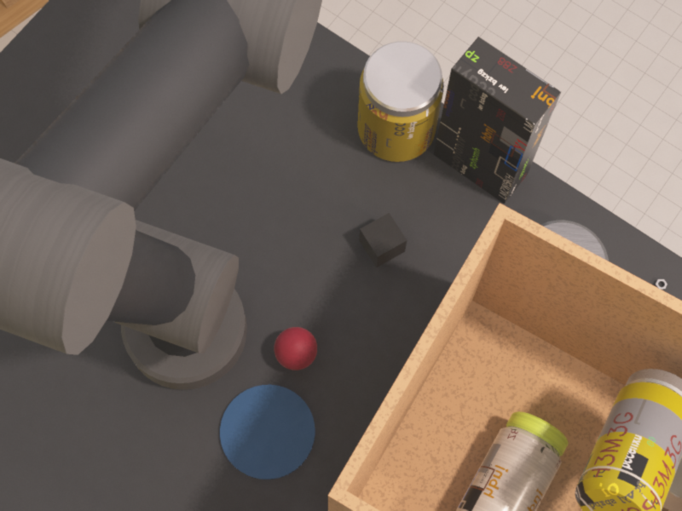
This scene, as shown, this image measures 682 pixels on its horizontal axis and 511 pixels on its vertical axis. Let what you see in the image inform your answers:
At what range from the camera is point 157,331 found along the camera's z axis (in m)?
0.916

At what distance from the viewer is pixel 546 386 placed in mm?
1057

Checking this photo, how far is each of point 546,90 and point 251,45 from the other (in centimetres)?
34.8

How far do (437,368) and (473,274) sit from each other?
20.4cm

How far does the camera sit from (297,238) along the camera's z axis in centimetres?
110.6

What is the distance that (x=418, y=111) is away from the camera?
103.6 cm

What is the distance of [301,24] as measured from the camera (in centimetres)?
72.3

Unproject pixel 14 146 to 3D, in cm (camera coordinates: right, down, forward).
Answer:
(-32.5, -10.9, 113.6)

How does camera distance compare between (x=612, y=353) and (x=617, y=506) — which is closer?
(x=617, y=506)

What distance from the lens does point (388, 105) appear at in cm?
102.9

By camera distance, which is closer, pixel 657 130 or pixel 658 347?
pixel 658 347

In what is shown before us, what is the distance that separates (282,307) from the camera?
1.084m

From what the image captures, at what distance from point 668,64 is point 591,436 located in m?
1.321

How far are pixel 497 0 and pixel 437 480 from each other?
140.6 cm

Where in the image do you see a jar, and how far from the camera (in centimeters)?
(400, 100), 103.1 centimeters

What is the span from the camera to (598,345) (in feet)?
3.301

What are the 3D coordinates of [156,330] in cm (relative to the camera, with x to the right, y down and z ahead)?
(-14.8, 6.1, 91.5)

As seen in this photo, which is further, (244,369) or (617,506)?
(244,369)
